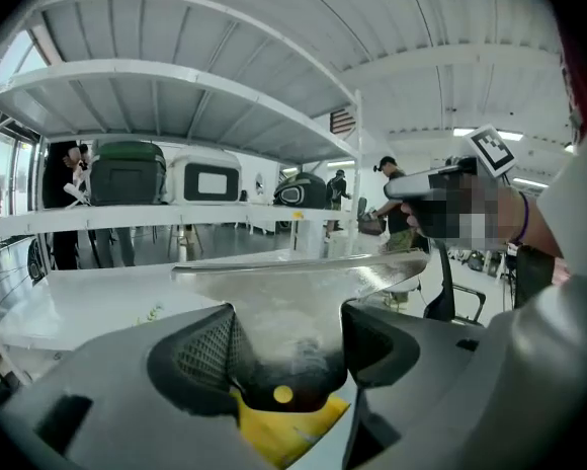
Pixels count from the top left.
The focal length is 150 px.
Prompt: Please report the distance between the lens and point x=347, y=250.
Response: The camera is 1.117 m from point x=347, y=250.

Prompt: Would you say point x=178, y=167 or point x=304, y=198 is farther from the camera?
Response: Point x=304, y=198 is further away.

Prompt: How far is point x=223, y=201 away from point x=358, y=130?
Response: Close to 1.047 m.

